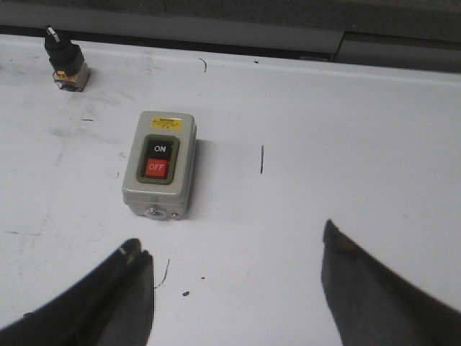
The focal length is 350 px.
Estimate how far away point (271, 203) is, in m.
0.366
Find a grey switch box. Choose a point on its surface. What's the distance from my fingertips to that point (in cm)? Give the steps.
Where the fingertips would meet: at (237, 261), depth ≈ 11.7 cm
Grey switch box: at (155, 189), depth ≈ 31.3 cm
Forward = object depth − fingertip depth = 31.3 − 11.7 = 19.6 cm
Right of the fingertips ≈ -6.7 cm
Down from the fingertips ≈ -1.0 cm
Total distance = √(forward² + right² + down²) = √(19.6² + (-6.7)² + (-1.0)²) = 20.7 cm
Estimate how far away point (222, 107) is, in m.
0.431
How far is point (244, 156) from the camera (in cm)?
39.5
